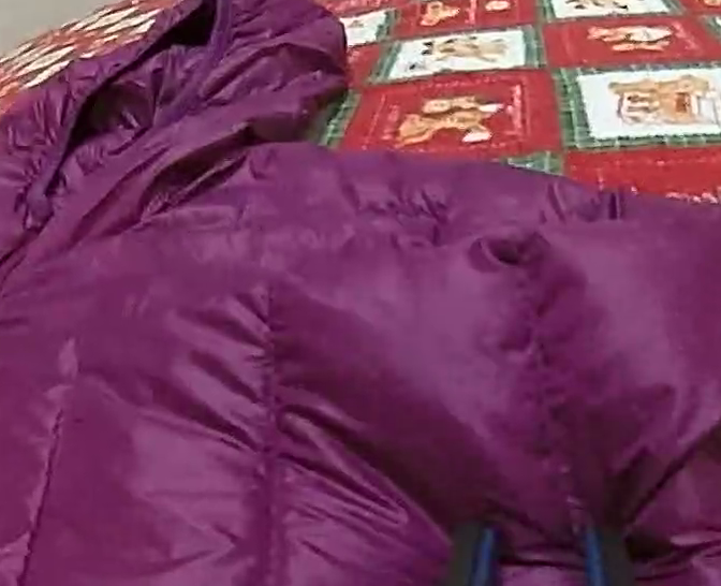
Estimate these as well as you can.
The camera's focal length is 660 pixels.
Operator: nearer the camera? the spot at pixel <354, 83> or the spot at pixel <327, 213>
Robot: The spot at pixel <327, 213>
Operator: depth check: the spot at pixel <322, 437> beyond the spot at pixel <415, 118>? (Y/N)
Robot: N
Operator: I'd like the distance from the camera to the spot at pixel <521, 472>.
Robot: 10.9 centimetres
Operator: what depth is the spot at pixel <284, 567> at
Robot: 11.2 centimetres
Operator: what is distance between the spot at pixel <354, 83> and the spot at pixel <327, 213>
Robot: 17.5 centimetres
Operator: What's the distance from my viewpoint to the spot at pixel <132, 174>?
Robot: 24.0 centimetres
